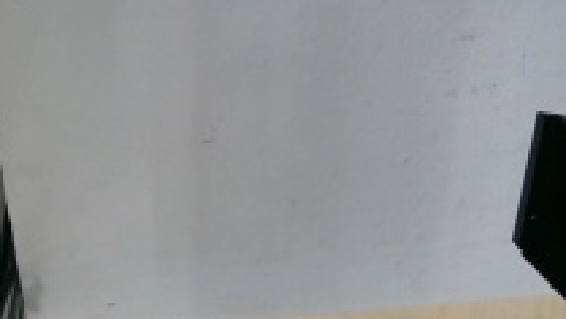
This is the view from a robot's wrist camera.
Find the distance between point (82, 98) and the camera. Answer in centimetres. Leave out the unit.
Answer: 26.3
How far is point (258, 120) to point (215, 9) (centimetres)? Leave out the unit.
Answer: 5.7
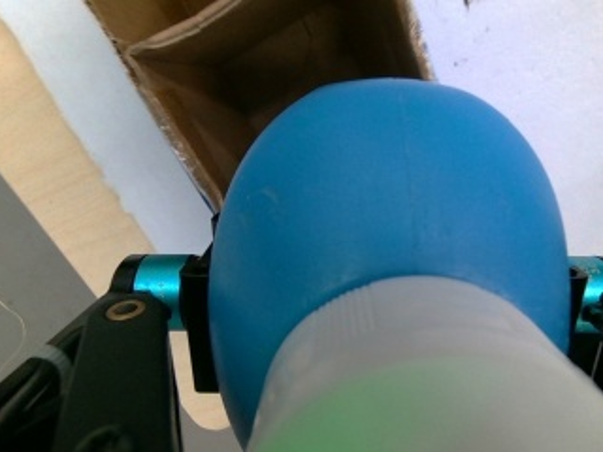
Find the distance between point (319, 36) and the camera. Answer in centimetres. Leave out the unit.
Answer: 29.5
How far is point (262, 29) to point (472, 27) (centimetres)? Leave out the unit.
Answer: 15.8
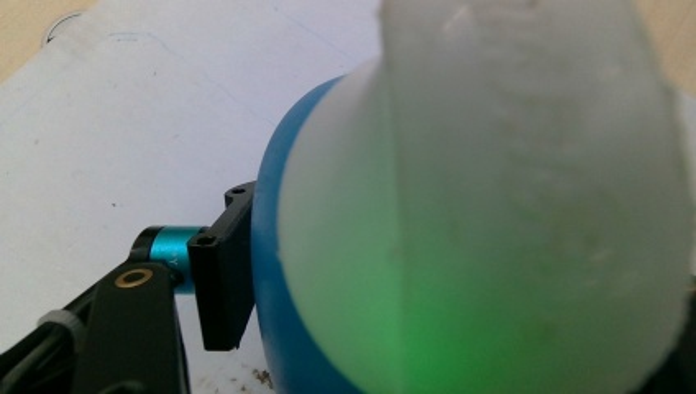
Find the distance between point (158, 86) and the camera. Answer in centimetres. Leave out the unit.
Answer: 24.2
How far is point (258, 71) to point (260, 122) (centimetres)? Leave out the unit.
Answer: 3.9
